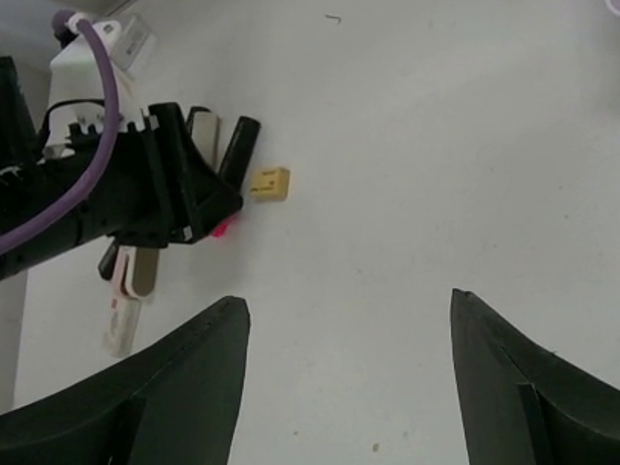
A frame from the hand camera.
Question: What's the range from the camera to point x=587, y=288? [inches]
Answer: Roughly 12.0 in.

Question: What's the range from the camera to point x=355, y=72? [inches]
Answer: Roughly 17.9 in.

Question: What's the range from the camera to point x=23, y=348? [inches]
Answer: Roughly 29.4 in.

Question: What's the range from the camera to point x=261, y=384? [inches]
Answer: Roughly 18.1 in.

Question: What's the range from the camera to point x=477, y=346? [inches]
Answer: Roughly 4.5 in.

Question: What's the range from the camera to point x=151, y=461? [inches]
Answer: Roughly 3.4 in.

